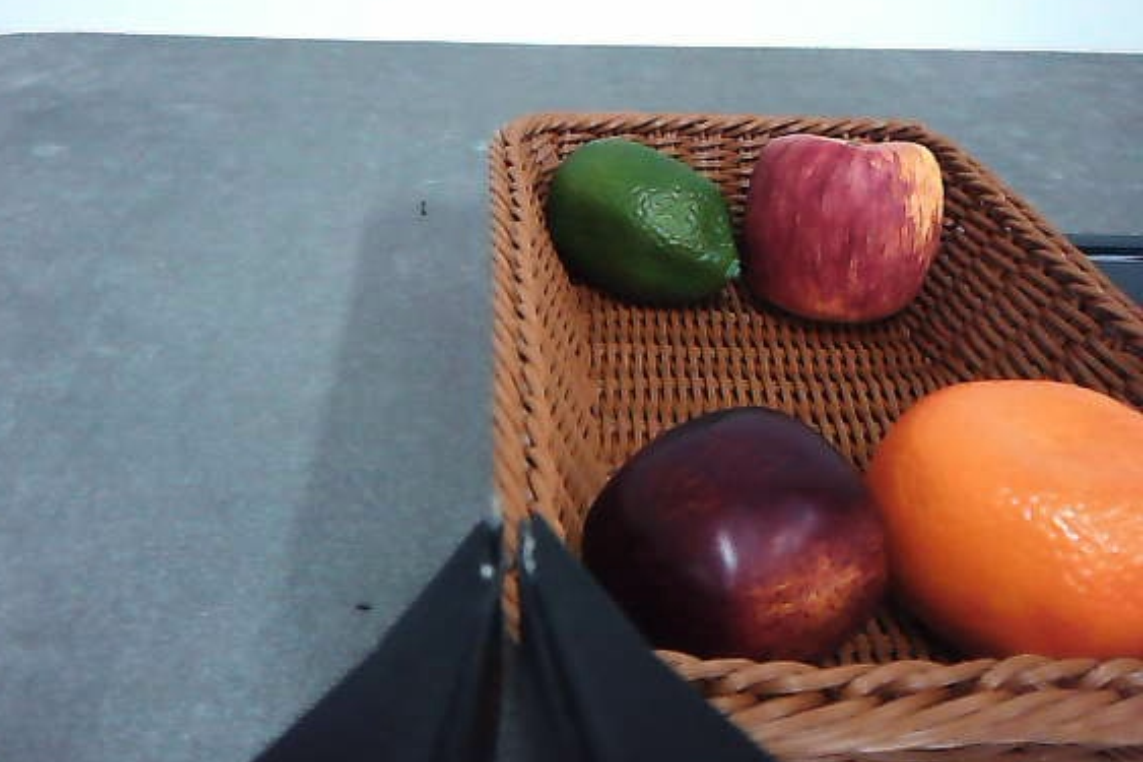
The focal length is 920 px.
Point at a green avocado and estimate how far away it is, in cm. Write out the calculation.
Location: (640, 224)
Endpoints: (553, 181), (738, 274)
Size in pixels = √((738 − 553)² + (274 − 181)²) = 207 px
True size ≈ 8.0 cm
Distance = focal length × true size ÷ size in pixels = 920 × 8.0 ÷ 207 = 35.6 cm
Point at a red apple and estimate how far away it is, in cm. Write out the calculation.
Location: (843, 214)
Endpoints: (746, 221), (938, 237)
Size in pixels = √((938 − 746)² + (237 − 221)²) = 193 px
True size ≈ 6.7 cm
Distance = focal length × true size ÷ size in pixels = 920 × 6.7 ÷ 193 = 31.9 cm
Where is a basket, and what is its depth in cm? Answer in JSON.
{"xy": [595, 370], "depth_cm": 33.4}
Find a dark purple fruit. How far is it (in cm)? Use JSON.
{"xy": [733, 539], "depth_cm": 19.4}
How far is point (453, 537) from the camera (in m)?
0.28
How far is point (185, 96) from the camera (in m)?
0.59
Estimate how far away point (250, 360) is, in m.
0.35
